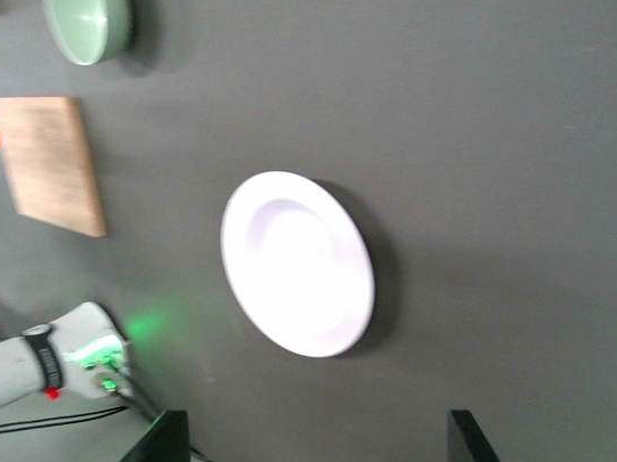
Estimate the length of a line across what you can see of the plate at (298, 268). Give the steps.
Actual size ≈ 21.6 cm
Opposite edges: (253, 177), (341, 351)
Size in the image = sqrt((341 - 253)^2 + (351 - 177)^2) = 195 px
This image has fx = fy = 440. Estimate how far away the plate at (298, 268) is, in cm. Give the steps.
Depth = focal length * actual size / size in the image = 440 * 21.6 / 195 = 48.7 cm
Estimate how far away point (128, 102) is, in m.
0.638
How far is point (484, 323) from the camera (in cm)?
41.8
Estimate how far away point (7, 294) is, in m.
1.256
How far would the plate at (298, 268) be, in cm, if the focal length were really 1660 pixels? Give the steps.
Depth = focal length * actual size / size in the image = 1660 * 21.6 / 195 = 183.9 cm
